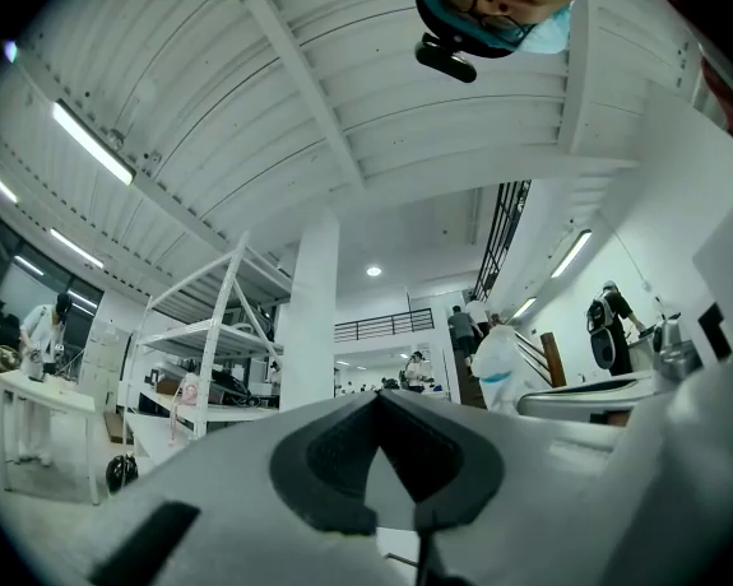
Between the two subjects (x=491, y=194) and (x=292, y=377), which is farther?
(x=491, y=194)

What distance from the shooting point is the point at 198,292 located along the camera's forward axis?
4.319 feet

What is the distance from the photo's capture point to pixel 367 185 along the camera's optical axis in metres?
1.631

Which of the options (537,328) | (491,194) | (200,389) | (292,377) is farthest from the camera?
(491,194)

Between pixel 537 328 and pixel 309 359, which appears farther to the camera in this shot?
pixel 537 328

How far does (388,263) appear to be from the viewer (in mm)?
7339

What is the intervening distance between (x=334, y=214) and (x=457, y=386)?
256.6 cm

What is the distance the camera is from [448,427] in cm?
6.4

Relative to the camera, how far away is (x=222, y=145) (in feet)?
4.013

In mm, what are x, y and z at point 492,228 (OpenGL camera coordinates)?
(2716, 1417, -3619)

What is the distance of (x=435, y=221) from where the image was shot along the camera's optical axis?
18.950ft

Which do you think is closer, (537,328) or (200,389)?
(200,389)

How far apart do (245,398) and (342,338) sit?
6.047 meters

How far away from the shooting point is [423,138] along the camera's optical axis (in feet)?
4.325

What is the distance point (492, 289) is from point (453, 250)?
3241 mm

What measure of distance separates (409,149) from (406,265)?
6016mm

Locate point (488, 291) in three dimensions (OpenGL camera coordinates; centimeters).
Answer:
(337.2, 7.3, -477.4)

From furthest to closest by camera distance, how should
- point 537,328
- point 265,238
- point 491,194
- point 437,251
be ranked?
point 437,251
point 491,194
point 537,328
point 265,238

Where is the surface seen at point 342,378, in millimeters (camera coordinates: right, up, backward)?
(-962, -3384, -7123)

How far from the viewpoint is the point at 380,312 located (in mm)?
7337

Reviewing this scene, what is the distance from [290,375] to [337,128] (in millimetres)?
1666

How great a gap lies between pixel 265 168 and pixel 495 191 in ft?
19.919

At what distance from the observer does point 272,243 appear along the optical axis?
6.684 ft
